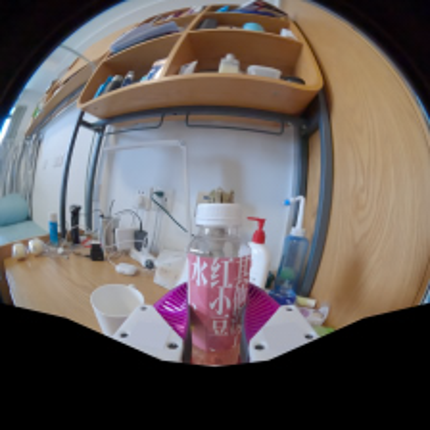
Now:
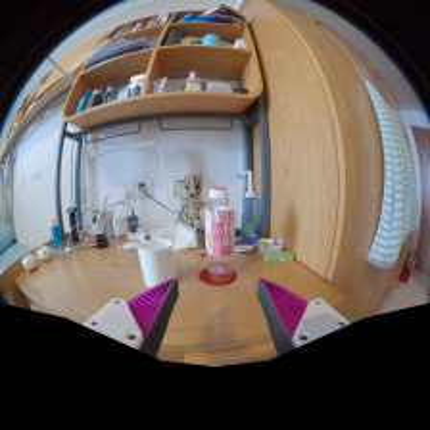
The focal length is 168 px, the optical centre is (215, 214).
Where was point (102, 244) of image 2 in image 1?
[96, 257]
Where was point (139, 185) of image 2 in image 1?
[156, 193]
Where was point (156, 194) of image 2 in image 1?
[175, 209]
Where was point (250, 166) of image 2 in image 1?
[303, 190]
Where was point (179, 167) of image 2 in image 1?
[209, 178]
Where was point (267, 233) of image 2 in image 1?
[309, 291]
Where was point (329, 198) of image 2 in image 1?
[414, 270]
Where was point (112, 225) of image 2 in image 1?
[114, 236]
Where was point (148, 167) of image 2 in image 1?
[171, 173]
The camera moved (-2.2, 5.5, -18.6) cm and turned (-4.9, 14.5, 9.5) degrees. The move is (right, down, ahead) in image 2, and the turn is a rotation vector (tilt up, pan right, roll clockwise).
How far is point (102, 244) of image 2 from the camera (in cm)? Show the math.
Match in image 1: (96, 257)
Lens distortion: too large to triangulate
Depth by eye ~ 50.3 cm
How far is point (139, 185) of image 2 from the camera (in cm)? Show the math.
Match in image 1: (156, 193)
Lens distortion: too large to triangulate
Depth by eye ~ 67.9 cm
